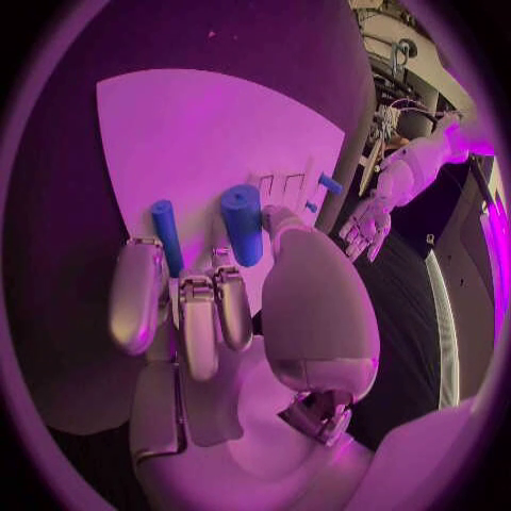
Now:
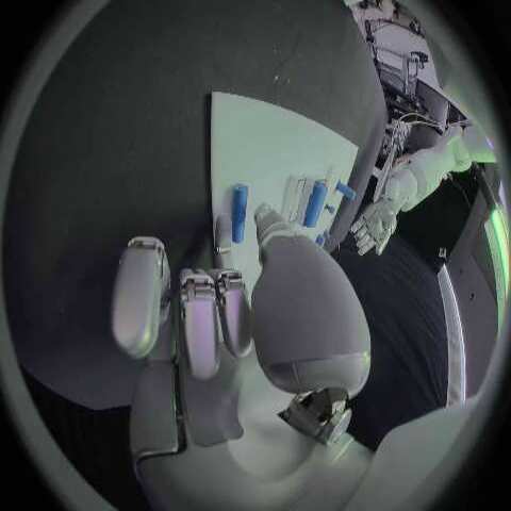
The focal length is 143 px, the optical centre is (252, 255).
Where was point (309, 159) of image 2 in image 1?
[279, 147]
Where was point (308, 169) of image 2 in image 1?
[278, 161]
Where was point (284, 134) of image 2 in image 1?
[234, 114]
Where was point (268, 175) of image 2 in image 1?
[212, 176]
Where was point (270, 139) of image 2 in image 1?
[209, 124]
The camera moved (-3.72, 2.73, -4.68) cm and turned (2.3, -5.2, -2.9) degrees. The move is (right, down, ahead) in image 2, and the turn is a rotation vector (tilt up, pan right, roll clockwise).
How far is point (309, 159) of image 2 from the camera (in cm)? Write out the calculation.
In image 1: (279, 147)
Lens distortion: too large to triangulate
Depth by eye ≈ 18.3 cm
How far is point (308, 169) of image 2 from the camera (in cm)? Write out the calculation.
In image 1: (278, 161)
Lens distortion: too large to triangulate
Depth by eye ≈ 19.2 cm
